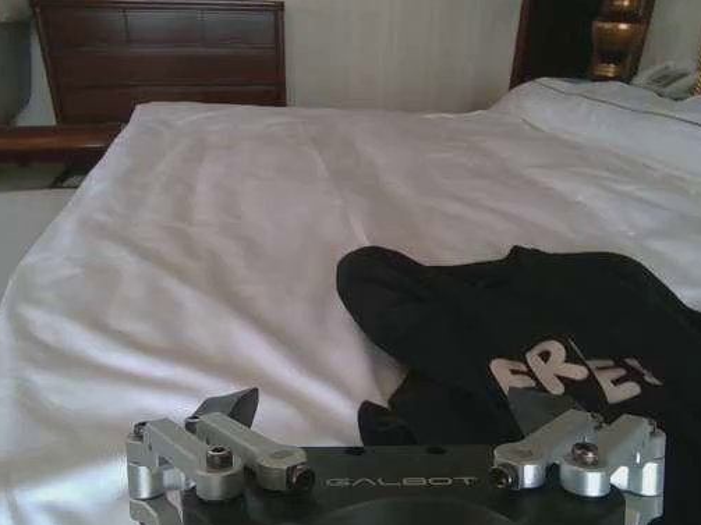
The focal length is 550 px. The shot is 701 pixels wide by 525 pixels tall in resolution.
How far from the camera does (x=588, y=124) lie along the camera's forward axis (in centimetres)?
131.7

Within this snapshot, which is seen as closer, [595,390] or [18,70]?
[595,390]

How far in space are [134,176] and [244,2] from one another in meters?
2.113

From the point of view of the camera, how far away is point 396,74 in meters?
3.485

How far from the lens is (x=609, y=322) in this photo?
1.694 ft

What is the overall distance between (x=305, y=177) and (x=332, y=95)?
2704mm

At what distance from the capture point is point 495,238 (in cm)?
71.9

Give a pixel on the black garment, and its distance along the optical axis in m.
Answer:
[574, 350], 0.478 m

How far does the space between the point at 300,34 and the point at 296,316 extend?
3084mm

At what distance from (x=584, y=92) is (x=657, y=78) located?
0.923 m

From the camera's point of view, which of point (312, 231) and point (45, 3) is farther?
point (45, 3)

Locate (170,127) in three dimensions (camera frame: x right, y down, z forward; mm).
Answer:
(-404, -304, 1242)

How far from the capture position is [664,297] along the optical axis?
1.793 feet

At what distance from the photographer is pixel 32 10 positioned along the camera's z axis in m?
2.517

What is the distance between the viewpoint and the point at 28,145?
1.380m

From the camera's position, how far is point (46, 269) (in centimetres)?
63.1

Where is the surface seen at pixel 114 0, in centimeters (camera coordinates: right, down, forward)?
(-109.5, -121.8, 256.8)

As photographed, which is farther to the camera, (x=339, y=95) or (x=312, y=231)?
(x=339, y=95)
